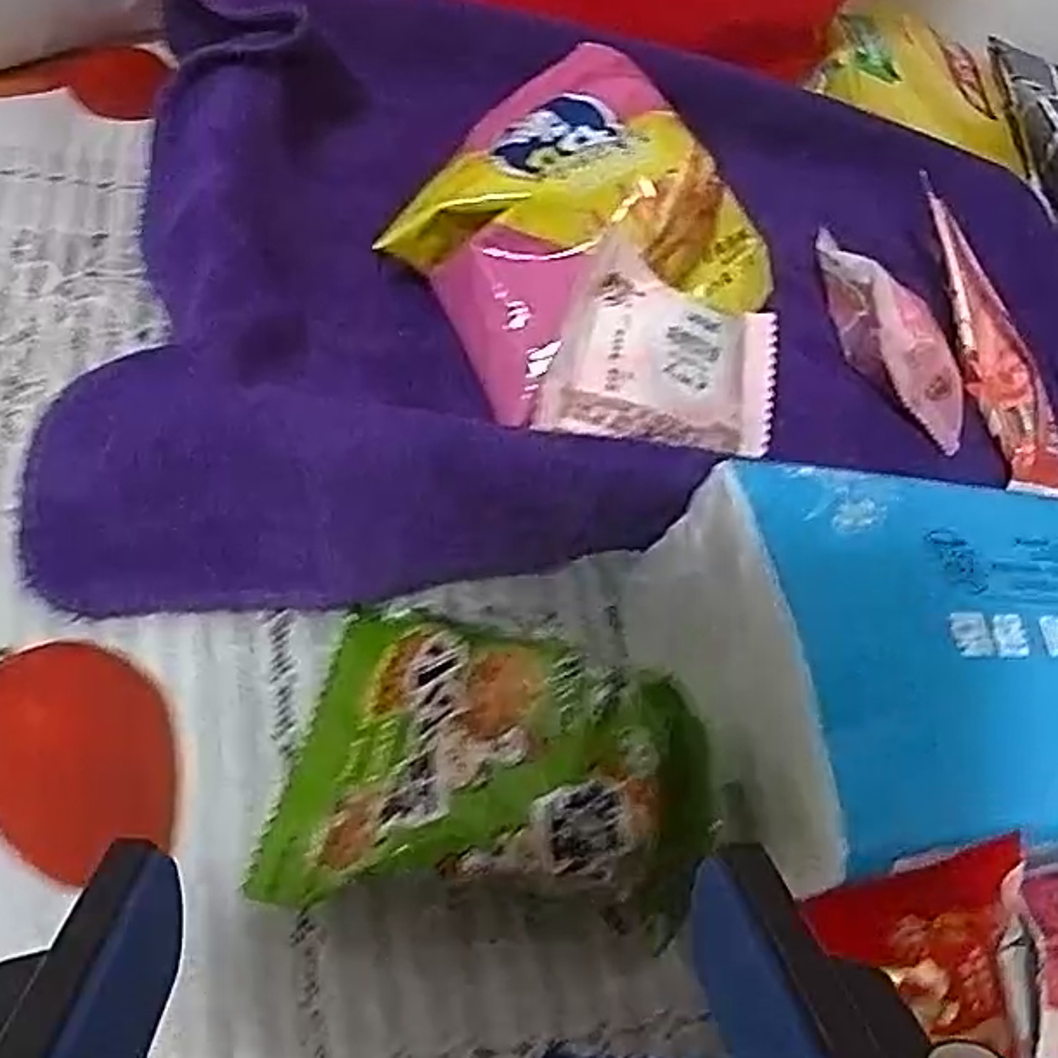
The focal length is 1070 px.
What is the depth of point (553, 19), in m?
0.334
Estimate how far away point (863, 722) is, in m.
0.175
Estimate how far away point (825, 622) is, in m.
0.184
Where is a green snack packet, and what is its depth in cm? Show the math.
Location: (459, 750)
Edge pixels: (478, 876), (497, 632)
Span in pixels = sqrt((497 - 478)^2 + (876 - 632)^2) = 245 px
Real span ≈ 4.3 cm
Depth = focal length * real span / span in pixels = 1070 * 4.3 / 245 = 18.8 cm
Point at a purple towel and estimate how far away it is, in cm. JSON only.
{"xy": [305, 445], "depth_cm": 20.4}
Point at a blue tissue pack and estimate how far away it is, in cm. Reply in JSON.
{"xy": [911, 672], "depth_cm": 18.2}
